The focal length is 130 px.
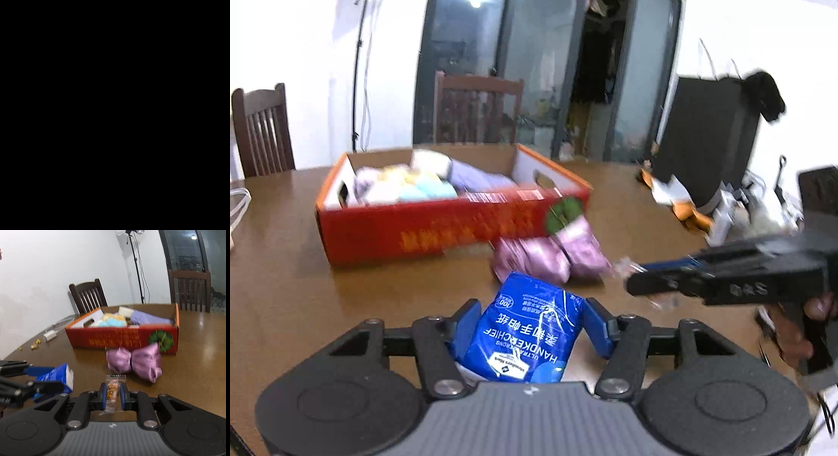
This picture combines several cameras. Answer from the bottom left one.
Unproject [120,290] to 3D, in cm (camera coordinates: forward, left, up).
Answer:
(164.7, -10.3, 71.0)

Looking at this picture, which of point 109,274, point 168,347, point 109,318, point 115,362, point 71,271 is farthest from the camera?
point 109,274

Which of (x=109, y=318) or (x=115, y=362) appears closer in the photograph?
(x=115, y=362)

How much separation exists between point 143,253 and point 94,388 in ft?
6.341

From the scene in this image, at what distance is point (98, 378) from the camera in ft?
0.866

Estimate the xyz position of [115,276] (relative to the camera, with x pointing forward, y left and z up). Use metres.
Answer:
(1.502, -0.027, 0.852)

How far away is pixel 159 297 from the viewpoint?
1.762m

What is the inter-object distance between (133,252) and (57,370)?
5.886 ft

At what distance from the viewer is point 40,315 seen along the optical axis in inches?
29.08

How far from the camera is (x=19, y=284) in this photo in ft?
1.869

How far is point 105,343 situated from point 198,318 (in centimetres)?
39.5

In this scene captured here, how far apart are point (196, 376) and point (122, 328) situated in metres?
0.192

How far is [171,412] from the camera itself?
0.189 feet

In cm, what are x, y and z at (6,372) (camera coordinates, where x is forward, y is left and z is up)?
(16.7, 19.0, -4.7)

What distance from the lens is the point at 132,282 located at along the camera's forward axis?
5.977 ft

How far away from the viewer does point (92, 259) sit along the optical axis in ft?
3.625

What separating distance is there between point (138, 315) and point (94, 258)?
1.096m

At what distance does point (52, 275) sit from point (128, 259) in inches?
52.88

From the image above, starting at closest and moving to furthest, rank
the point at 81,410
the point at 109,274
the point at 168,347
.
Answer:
the point at 81,410
the point at 168,347
the point at 109,274

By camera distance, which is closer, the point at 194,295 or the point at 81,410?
the point at 81,410

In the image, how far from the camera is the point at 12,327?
57.9 cm

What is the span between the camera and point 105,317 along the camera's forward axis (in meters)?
0.446
